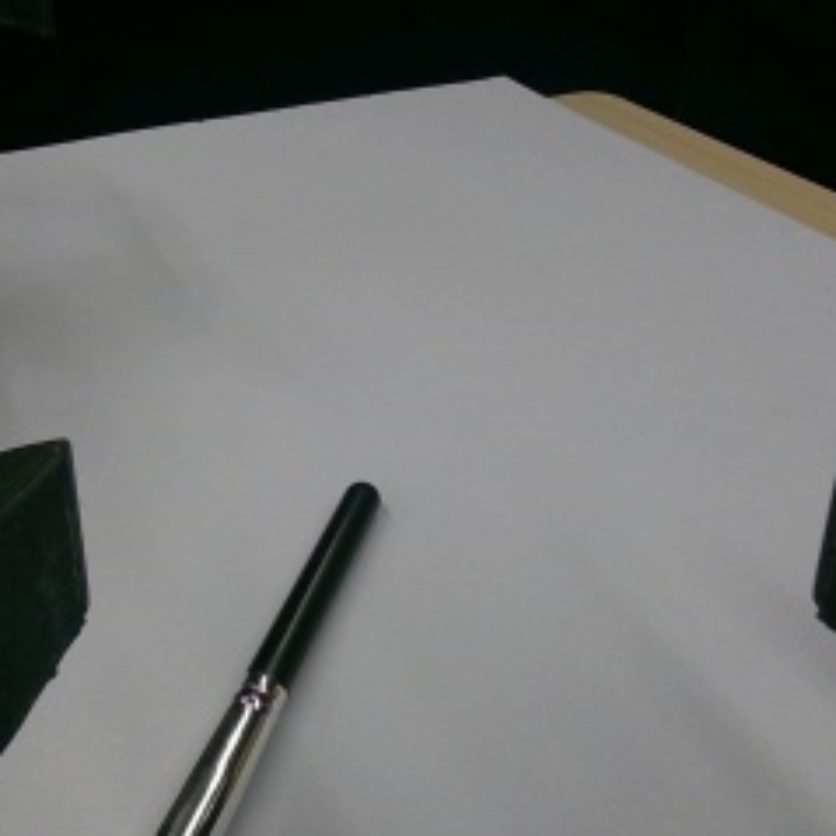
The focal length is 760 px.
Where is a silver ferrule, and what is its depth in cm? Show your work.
Position in the image: (232, 743)
Endpoints: (202, 751), (251, 778)
Apparent size = √((251 − 202)² + (778 − 751)²) = 56 px
Real size ≈ 1.3 cm
Distance = focal length × real size ÷ apparent size = 760 × 1.3 ÷ 56 = 17.6 cm
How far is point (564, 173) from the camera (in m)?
0.449
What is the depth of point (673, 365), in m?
0.305
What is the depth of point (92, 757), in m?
0.181
